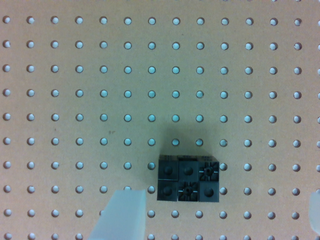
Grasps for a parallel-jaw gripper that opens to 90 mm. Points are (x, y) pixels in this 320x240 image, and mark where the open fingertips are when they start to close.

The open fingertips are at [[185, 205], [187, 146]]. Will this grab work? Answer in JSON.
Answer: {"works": true}

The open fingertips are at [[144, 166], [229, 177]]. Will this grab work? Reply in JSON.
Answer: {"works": true}

